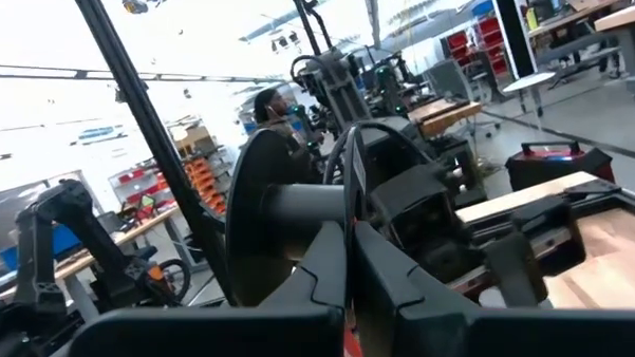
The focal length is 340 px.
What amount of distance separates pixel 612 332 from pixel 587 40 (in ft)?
17.011

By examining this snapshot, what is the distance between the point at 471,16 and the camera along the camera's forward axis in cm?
476.0

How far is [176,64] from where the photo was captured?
4.636m

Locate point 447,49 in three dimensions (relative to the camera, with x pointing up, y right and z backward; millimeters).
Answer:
(1854, 1862, -4833)

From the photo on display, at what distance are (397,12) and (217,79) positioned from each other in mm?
2784

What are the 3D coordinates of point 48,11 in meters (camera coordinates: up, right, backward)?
(1.398, -2.250, -2.790)

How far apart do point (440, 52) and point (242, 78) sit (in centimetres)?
294.2

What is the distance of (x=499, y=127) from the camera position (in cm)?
432.4

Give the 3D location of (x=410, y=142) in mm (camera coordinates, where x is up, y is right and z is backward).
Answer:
(32, 80, -294)

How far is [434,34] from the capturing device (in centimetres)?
481.3

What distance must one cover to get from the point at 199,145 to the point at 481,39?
14.335ft

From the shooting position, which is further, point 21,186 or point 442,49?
point 442,49

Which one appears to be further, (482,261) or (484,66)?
(484,66)

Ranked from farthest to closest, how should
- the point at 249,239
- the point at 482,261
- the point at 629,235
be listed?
the point at 629,235 > the point at 482,261 > the point at 249,239

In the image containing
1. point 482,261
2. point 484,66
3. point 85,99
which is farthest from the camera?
point 484,66

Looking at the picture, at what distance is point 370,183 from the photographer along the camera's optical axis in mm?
294

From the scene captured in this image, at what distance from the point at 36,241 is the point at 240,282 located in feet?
2.152

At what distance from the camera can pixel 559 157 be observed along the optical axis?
5.805ft

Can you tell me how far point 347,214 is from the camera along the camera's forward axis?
0.095m

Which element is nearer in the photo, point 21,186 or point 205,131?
point 21,186

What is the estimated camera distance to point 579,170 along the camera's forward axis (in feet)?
5.474

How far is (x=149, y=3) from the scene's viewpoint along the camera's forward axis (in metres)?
3.203

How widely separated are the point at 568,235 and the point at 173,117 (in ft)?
16.737
